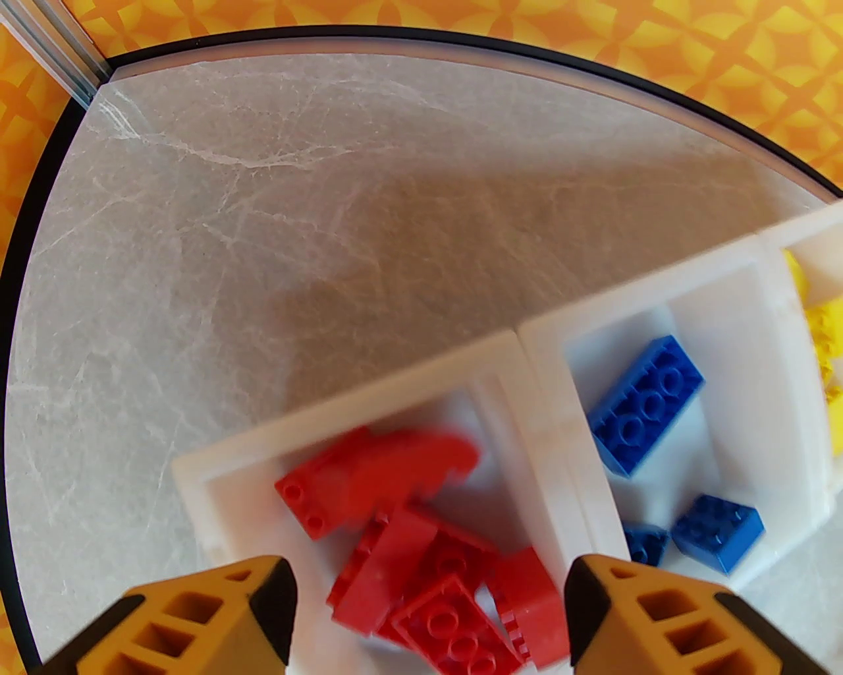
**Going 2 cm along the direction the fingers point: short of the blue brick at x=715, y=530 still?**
yes

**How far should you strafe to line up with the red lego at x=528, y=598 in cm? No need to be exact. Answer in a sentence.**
The TCP must translate sideways to align with the red lego at x=528, y=598, by 5 cm to the right.

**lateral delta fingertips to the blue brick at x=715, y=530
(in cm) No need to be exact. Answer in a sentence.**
The lateral move that lines the hand up with the blue brick at x=715, y=530 is 15 cm to the right.

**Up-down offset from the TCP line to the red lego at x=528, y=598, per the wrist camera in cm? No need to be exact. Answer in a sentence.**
In the wrist camera image, the vertical offset of the red lego at x=528, y=598 from the gripper's pointing line is 7 cm down.

